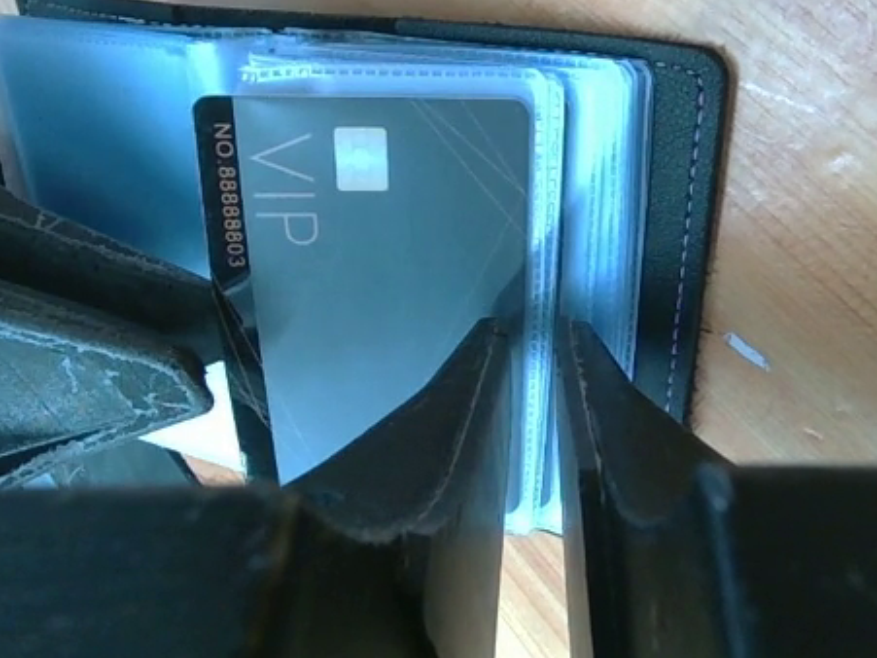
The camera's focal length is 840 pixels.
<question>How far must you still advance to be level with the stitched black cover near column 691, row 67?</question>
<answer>19 mm.</answer>
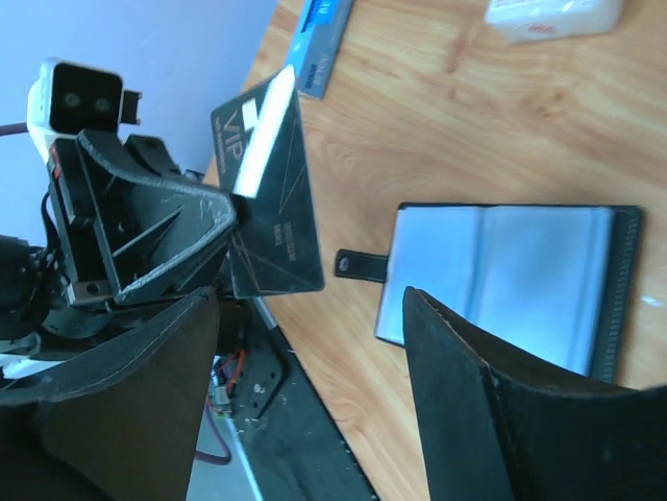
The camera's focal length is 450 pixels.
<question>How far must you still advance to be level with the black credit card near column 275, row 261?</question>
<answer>28 mm.</answer>
